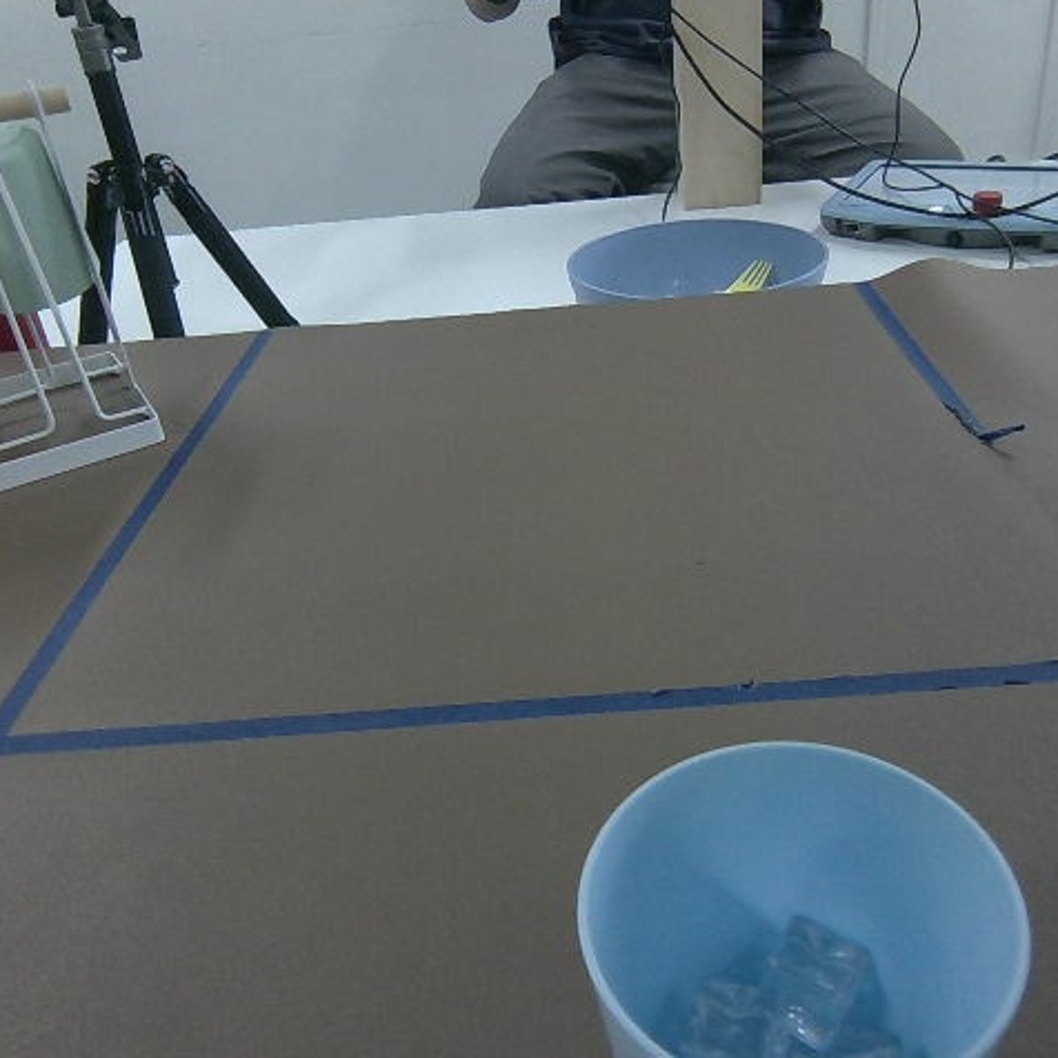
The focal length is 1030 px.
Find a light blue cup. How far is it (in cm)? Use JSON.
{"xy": [745, 836], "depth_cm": 22.0}
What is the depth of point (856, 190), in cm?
114.6
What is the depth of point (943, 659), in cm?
36.0
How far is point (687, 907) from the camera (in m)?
0.220
